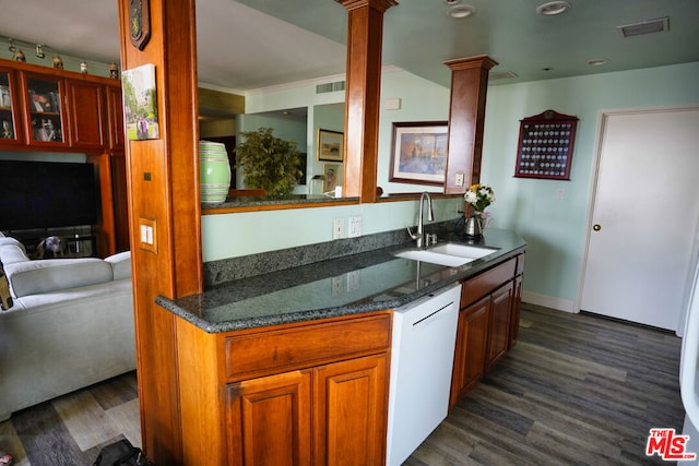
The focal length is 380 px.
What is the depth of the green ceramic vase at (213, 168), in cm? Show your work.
Opposite edges: (214, 141), (216, 203)
Physical span ~ 24.2 cm
Span in pixels = sqrt((216 - 214)**2 + (203 - 141)**2) = 62 px
Distance from the camera = focal length * physical span / span in pixels = 380 * 24.2 / 62 = 148.3 cm
